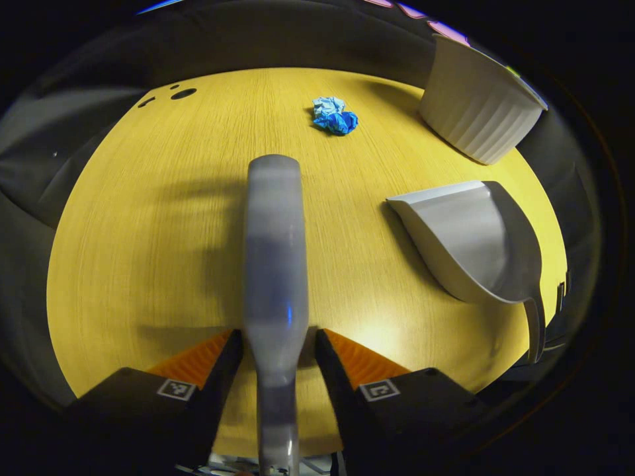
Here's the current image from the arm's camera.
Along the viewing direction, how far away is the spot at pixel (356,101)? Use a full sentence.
Measured from the camera, the spot at pixel (356,101) is 27.5cm away.

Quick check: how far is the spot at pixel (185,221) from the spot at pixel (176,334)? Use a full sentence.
The segment joining the spot at pixel (185,221) and the spot at pixel (176,334) has a length of 10.7cm.

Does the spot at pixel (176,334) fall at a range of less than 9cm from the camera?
no

